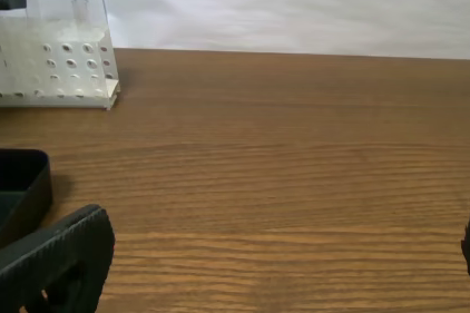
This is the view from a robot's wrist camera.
To bring the tool in line with the translucent white perforated plastic rack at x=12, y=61, nudge it left.
For the fingertips to be even with the translucent white perforated plastic rack, the arm must advance 28.3 cm.
